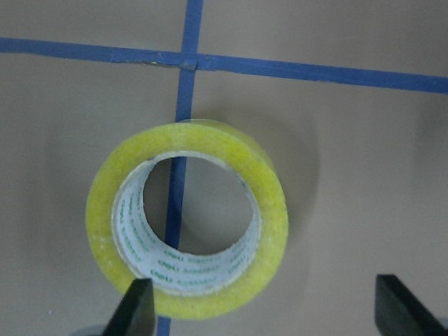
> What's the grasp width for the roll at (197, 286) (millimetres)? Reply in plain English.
To fit around the roll at (197, 286), the fingers should spread 110 mm.
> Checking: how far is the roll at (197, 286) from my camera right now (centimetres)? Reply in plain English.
The camera is separated from the roll at (197, 286) by 20.8 cm.
